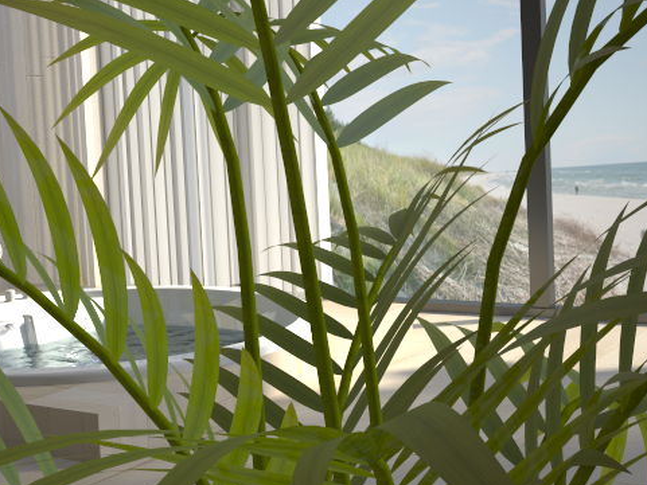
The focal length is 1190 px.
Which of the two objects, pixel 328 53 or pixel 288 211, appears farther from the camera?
pixel 288 211

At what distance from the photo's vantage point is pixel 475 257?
1460 cm

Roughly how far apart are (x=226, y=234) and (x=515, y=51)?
32.2ft

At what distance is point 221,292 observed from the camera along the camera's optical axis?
14.7ft

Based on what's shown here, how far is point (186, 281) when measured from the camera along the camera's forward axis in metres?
5.24

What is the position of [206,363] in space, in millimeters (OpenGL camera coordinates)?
(-53, -55, -538)

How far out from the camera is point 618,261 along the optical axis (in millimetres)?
14452

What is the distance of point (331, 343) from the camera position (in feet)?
12.2

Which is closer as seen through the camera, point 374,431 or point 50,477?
point 50,477

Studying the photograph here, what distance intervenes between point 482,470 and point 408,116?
14.3 metres

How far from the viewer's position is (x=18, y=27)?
16.4 feet

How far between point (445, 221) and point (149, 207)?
9.50 m

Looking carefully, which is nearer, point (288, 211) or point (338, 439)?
point (338, 439)

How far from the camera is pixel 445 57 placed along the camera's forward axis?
1432 cm

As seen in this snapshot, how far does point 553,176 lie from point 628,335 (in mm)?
14102

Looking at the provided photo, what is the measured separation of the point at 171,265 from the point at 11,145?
879mm

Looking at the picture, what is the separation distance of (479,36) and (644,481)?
1212 cm

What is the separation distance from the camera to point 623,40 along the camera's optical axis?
0.51 m

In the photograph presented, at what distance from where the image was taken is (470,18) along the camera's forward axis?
14.3 m

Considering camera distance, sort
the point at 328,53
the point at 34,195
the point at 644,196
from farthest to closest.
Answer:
the point at 644,196 → the point at 34,195 → the point at 328,53

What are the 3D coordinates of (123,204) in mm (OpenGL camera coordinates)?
(-911, 171, -5354)

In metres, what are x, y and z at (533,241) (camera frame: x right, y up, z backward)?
(0.77, 0.01, -4.53)

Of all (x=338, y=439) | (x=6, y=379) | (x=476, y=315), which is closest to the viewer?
(x=338, y=439)
